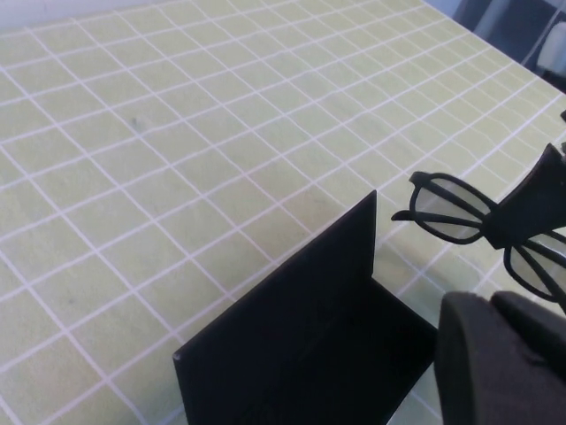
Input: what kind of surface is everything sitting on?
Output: a cream tiled surface with pale grout lines
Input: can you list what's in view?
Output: there's a black angular object with an upright panel, black-framed glasses by a black piece on the right, dark grey shapes at the bottom right, and cream tiles underneath.
Input: Depth estimate for the point at column 305, row 112, please. Measure in cm. Return JSON.
Output: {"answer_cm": 53.3}
Input: Give me the depth of the point at column 489, row 357. Measure in cm. Return JSON.
Output: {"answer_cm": 8.7}
Input: Work out whether the point at column 370, row 77 or the spot located at column 301, row 336 is the more distant one. Return JSON.
Output: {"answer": "point at column 370, row 77"}
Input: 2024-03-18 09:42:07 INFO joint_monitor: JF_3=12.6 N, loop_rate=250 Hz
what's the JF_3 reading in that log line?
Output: JF_3 reads 12.6 N.
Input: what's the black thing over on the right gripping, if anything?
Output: looks like black-framed glasses
